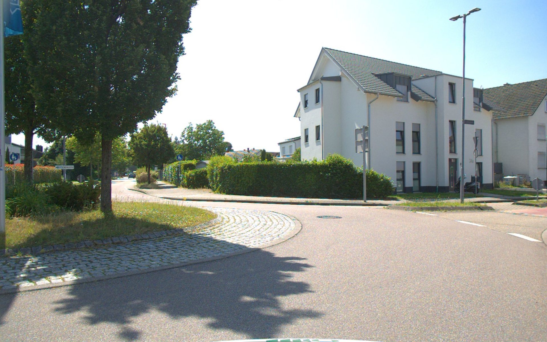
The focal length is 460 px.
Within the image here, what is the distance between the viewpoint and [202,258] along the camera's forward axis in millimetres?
7412

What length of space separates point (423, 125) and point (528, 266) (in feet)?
97.6

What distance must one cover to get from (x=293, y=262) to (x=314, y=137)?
3042 centimetres

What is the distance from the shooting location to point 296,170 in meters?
27.8

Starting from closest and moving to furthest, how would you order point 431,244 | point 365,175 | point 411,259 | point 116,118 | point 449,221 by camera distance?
point 411,259, point 431,244, point 116,118, point 449,221, point 365,175

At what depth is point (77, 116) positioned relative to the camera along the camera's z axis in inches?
388

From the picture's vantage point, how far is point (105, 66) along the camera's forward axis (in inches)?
376

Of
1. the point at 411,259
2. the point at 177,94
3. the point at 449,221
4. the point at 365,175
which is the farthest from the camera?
the point at 365,175

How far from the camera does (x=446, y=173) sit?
1371 inches

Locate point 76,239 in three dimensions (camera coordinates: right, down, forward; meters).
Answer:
(-3.62, 1.22, 8.26)

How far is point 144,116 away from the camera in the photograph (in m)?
10.7

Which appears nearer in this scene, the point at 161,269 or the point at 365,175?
the point at 161,269

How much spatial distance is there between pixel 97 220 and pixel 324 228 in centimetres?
538

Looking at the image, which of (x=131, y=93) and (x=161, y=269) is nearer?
(x=161, y=269)

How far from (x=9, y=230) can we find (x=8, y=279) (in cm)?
321

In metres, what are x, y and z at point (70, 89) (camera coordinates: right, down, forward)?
(-5.07, -1.83, 11.23)

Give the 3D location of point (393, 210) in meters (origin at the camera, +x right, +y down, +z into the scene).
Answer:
(4.34, 1.52, 17.30)

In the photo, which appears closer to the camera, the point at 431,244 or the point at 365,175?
the point at 431,244

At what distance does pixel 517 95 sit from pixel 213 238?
49.5 metres

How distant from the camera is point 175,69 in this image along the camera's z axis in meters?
10.8

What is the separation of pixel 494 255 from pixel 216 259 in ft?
16.2

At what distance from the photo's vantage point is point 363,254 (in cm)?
804

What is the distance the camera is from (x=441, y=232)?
1113 centimetres
